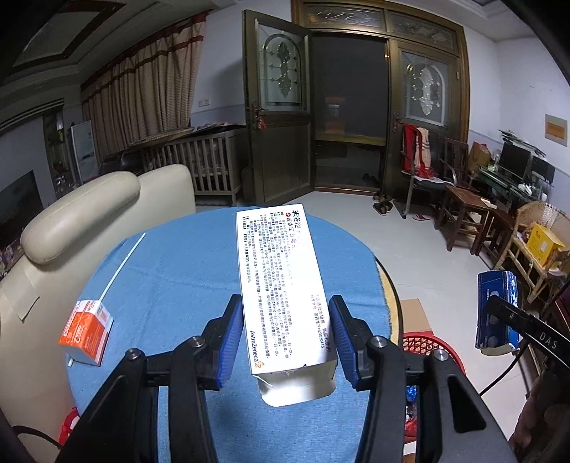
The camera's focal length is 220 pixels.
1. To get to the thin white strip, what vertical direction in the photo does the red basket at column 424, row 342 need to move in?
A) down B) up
B
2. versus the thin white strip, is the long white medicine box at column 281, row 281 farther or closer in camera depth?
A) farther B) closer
B
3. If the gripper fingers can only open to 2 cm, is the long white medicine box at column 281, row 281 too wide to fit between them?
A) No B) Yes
B
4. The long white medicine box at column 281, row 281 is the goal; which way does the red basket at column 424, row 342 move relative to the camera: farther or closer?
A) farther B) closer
B
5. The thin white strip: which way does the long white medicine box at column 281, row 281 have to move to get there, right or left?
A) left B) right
A
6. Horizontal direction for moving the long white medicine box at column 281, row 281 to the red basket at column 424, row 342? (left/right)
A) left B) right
B
